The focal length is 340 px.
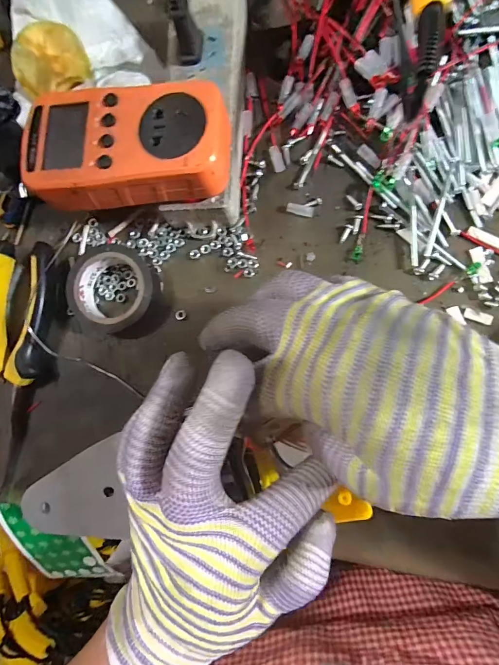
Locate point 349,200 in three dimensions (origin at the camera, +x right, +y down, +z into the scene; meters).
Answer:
(0.074, -0.097, 0.252)

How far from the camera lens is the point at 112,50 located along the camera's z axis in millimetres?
291

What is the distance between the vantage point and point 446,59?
0.236 m

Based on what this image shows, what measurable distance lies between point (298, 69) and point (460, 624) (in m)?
0.368

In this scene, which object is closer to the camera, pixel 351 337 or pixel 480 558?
pixel 351 337

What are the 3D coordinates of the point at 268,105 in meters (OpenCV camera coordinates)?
(0.015, -0.177, 0.268)

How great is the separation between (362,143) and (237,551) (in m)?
0.269

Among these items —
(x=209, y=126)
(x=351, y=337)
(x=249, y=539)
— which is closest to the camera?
(x=351, y=337)

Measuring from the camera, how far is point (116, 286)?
262mm

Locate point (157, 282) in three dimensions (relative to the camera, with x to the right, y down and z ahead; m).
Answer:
(-0.070, -0.038, 0.262)

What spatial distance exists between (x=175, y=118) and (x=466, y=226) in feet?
0.668

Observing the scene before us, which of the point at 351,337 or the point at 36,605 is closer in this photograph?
the point at 351,337

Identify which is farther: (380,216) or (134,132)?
(380,216)

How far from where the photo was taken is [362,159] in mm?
252

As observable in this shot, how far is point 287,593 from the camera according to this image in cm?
16.4

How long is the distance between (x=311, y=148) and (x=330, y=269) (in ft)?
0.305

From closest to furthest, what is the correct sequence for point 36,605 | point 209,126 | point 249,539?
point 249,539 → point 209,126 → point 36,605

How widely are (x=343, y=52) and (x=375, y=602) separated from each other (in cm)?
37.6

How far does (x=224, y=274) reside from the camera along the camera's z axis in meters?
0.253

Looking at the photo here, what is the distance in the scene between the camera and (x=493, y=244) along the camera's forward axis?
232mm

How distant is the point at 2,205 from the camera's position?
0.901 ft

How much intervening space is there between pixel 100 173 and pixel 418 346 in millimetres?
199

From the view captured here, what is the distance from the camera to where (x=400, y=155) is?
242 mm
